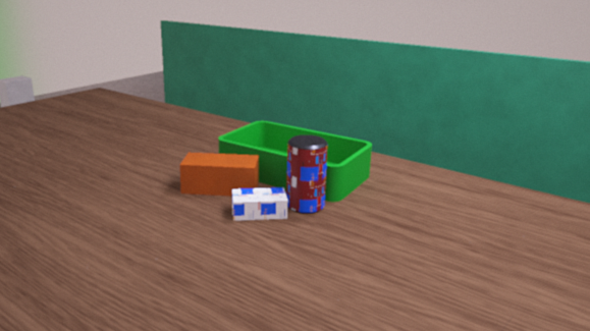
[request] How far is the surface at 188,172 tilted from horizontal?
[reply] ~90°
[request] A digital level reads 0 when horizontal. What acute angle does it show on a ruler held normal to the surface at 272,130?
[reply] ~0°
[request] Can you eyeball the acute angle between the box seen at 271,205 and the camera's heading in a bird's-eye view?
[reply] ~81°
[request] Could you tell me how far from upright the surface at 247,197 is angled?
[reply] ~88°
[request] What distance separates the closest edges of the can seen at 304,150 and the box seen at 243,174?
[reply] ~62 mm
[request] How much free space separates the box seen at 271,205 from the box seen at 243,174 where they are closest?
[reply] ~36 mm
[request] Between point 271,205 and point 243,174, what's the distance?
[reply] ~100 mm
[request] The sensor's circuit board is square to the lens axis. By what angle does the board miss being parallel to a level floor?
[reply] ~68°
